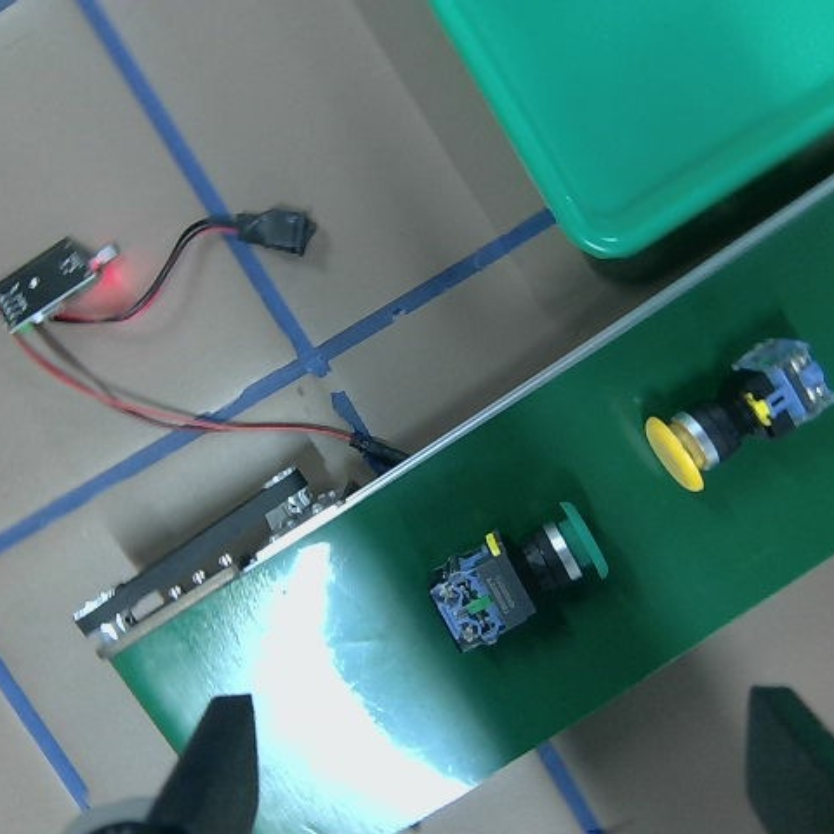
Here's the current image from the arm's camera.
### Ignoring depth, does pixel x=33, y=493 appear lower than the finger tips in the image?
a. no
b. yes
a.

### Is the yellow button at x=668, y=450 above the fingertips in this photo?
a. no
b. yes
b.

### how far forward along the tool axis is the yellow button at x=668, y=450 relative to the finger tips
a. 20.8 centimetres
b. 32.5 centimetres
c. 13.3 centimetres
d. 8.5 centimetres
a.

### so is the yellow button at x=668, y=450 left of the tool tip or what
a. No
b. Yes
a.

